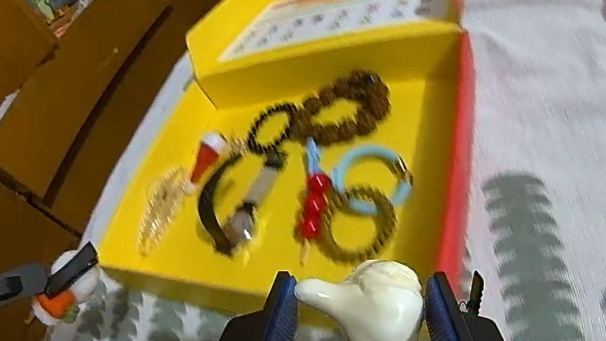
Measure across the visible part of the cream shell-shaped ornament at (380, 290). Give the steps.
Actual size: about 2.8 cm
Endpoints: (342, 334), (404, 265)
Size in the image = sqrt((404 - 342)^2 + (334 - 265)^2) = 93 px
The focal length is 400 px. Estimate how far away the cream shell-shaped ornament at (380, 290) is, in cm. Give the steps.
Depth = focal length * actual size / size in the image = 400 * 2.8 / 93 = 12.0 cm
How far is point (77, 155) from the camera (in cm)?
93.8
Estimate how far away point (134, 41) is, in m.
1.055
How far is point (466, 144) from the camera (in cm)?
28.1
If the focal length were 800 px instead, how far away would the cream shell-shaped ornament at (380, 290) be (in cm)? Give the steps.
Depth = focal length * actual size / size in the image = 800 * 2.8 / 93 = 24.1 cm
